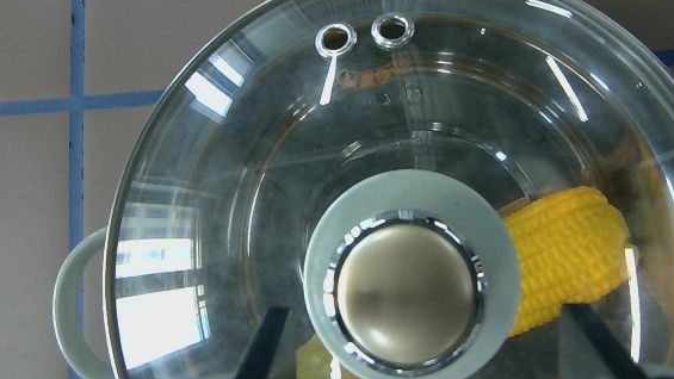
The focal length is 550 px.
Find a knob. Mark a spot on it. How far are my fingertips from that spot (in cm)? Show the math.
Where the fingertips would meet: at (425, 326), depth ≈ 16.0 cm
Knob: at (408, 290), depth ≈ 15.0 cm
Ahead = object depth - fingertip depth = 15.0 - 16.0 = -1.0 cm
Right of the fingertips ≈ -0.5 cm
Down from the fingertips ≈ -1.4 cm
Straight-line distance = √(ahead² + right² + down²) = √((-1.0)² + (-0.5)² + (-1.4)²) = 1.8 cm
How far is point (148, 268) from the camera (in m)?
0.223
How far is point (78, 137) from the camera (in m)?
0.370
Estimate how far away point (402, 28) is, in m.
0.237
